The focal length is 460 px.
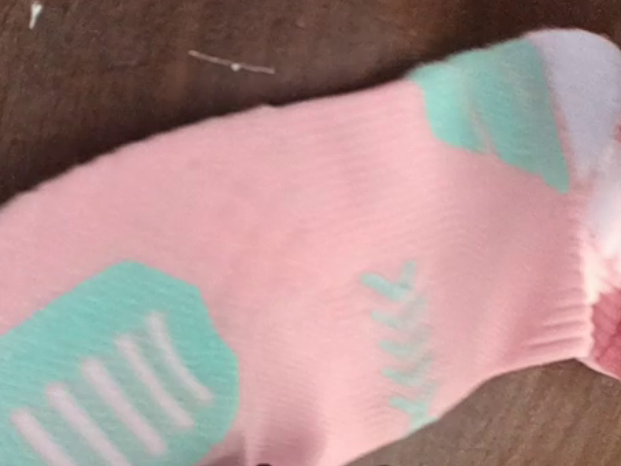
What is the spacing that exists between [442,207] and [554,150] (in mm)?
38

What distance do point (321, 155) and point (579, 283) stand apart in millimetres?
84

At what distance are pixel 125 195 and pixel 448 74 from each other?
7.5 centimetres

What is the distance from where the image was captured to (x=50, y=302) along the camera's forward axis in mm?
76

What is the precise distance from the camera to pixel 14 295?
74 mm

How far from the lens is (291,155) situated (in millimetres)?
93

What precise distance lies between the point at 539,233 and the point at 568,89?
0.040 m

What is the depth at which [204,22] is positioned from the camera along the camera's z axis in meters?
0.089

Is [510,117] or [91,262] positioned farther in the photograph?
[510,117]

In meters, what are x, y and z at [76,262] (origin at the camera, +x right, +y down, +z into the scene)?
(-0.043, 0.005, 0.077)

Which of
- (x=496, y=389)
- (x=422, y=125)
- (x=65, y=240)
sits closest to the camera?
(x=65, y=240)

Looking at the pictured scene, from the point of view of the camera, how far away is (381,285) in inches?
4.04

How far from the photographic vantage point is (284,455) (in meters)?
0.100

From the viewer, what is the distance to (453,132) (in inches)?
4.03

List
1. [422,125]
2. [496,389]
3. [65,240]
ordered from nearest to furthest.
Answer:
[65,240] < [422,125] < [496,389]

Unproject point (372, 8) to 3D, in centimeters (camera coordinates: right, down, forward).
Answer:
(1.4, -5.2, 9.9)

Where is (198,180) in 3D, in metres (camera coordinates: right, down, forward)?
(-0.021, -0.010, 0.086)

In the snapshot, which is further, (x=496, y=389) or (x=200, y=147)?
(x=496, y=389)

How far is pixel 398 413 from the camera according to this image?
0.111 metres

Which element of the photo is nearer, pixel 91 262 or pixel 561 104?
pixel 91 262

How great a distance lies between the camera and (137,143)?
0.087m

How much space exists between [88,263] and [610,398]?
0.624 ft

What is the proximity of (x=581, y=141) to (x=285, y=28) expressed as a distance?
84 mm
